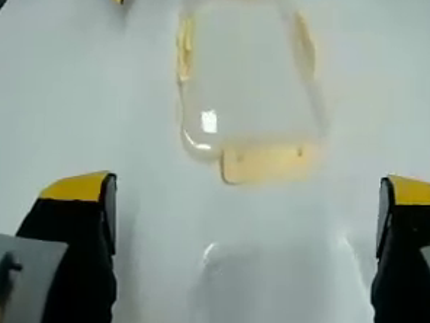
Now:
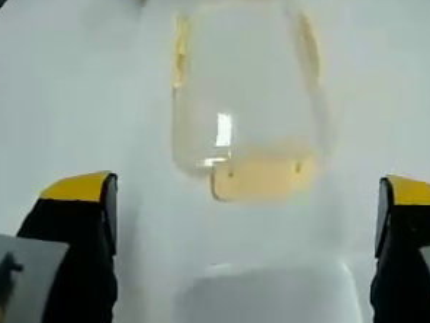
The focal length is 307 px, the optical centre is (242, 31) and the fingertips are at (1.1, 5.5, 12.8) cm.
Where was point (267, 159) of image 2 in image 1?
[271, 145]
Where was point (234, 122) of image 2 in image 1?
[221, 118]
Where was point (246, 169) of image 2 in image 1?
[252, 154]
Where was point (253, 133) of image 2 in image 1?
[254, 124]
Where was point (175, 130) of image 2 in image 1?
[183, 120]
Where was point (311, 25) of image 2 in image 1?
[307, 25]
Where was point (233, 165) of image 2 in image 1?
[240, 150]
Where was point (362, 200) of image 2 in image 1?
[361, 181]
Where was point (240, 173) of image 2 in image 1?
[248, 158]
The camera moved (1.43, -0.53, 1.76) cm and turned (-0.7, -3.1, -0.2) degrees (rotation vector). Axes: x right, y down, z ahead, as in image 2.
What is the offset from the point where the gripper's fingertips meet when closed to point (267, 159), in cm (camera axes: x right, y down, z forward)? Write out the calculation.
Match in image 1: (271, 145)
Lens distortion: small
Without the rotation = (271, 145) rotated by (0.7, 3.1, 0.2) degrees = (287, 142)
Disparity in x = 287 − 267 = 20 px
Pixels from centre = 287 − 242 = 45 px
Depth = (focal length × move right − pixels from centre × move ahead) / disparity = (307 × 1.43 − 45 × 1.76) / 20 = (439.01 − 79.2) / 20 = 359.81 / 20 = 18.0 cm
Right of the camera ≈ 1.6 cm
Down from the camera ≈ 8.0 cm
Offset = (right, down, depth) − fingertips = (1.6, 8.0, 18.0) − (1.1, 5.5, 12.8) = (0.5, 2.5, 5.2) cm
Would the fingertips close on that exact spot? no
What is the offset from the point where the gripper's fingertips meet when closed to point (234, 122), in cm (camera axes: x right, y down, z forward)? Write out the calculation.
Match in image 1: (221, 118)
Lens distortion: small
Without the rotation = (221, 118) rotated by (0.7, 3.1, 0.2) degrees = (237, 114)
Disparity in y = 114 − 122 = -8 px, too small to triangulate
Depth by eye ≈ 20.4 cm
Right of the camera ≈ -0.5 cm
Down from the camera ≈ 6.3 cm
Offset = (right, down, depth) − fingertips = (-0.5, 6.3, 20.4) − (1.1, 5.5, 12.8) = (-1.6, 0.8, 7.6) cm
Would the fingertips close on that exact spot? no
